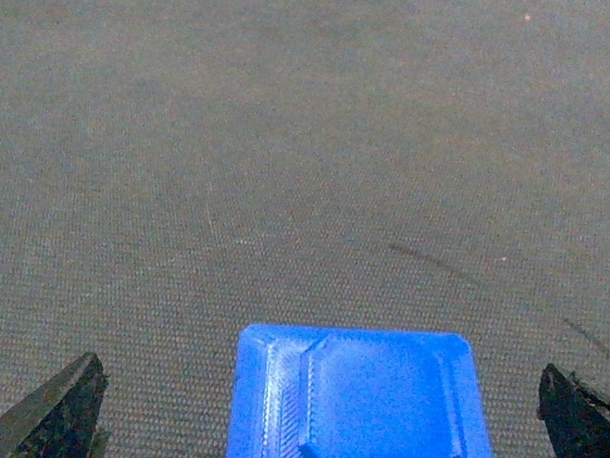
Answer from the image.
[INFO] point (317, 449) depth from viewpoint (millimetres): 66
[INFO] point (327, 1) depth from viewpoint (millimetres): 393
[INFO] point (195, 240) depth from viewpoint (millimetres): 209
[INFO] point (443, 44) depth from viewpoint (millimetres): 354
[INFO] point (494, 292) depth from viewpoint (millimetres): 199
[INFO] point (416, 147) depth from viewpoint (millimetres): 265
